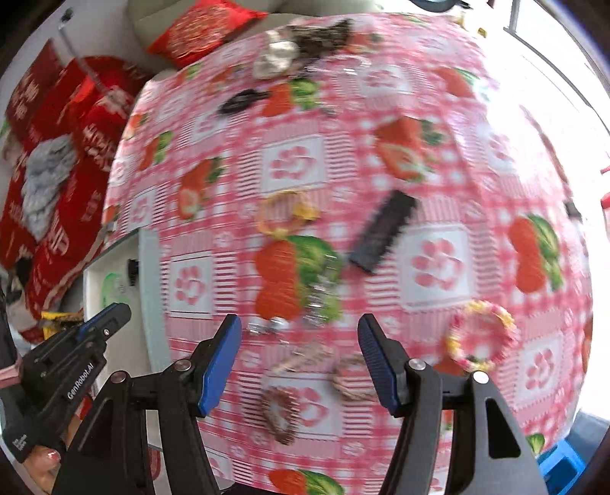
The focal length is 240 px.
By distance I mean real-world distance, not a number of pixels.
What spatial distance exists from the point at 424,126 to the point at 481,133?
2.94 inches

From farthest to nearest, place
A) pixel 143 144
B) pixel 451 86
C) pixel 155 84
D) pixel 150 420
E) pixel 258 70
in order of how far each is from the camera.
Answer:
pixel 155 84 > pixel 143 144 > pixel 258 70 > pixel 150 420 > pixel 451 86

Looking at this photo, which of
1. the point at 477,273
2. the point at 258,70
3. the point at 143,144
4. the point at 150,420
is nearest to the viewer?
the point at 477,273

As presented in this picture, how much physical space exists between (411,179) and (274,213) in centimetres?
13.9

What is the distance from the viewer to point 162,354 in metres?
0.225

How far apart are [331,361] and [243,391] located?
0.097m

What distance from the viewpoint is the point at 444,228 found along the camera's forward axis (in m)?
0.180

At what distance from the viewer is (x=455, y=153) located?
18.6cm

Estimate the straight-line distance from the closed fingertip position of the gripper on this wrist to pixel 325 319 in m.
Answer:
0.073

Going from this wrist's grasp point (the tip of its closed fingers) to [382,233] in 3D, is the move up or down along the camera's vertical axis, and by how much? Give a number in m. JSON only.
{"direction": "up", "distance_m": 0.059}

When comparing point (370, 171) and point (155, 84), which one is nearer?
point (370, 171)

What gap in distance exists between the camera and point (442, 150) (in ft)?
0.626

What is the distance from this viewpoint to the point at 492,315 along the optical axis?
0.151 m

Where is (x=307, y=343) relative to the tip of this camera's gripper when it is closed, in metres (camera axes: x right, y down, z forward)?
(0.007, 0.037, 0.069)

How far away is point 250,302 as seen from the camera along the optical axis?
0.222 metres

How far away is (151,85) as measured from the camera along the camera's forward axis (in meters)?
0.401

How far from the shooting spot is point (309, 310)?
20.3 cm

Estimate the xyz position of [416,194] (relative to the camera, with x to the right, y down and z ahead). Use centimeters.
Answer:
(10.9, -6.0, 19.3)

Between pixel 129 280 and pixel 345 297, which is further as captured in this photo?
pixel 129 280

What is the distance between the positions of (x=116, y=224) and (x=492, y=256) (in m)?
0.546

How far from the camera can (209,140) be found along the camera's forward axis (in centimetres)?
28.7

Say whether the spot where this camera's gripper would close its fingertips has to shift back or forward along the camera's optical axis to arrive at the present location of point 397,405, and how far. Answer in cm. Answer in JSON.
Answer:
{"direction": "back", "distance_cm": 7.0}

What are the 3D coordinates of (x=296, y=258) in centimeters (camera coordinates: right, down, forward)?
(-0.2, -0.1, 21.6)

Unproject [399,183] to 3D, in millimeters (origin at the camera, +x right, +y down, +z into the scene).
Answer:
(96, -72, 199)

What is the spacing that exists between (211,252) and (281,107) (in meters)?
0.206
